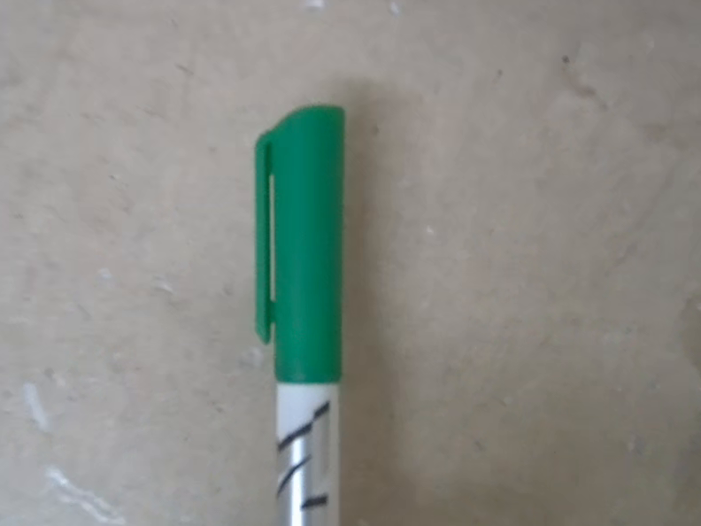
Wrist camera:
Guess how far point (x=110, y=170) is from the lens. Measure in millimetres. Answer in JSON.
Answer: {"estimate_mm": 116}
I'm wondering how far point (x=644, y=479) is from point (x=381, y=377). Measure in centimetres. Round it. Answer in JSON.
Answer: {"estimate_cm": 5}
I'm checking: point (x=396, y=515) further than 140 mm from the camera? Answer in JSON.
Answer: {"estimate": false}
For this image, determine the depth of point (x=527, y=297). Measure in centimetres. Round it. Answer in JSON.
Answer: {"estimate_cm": 11}
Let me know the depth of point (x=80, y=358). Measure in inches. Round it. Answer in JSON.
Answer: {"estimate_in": 4}
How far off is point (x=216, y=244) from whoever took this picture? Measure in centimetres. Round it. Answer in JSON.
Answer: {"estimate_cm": 11}
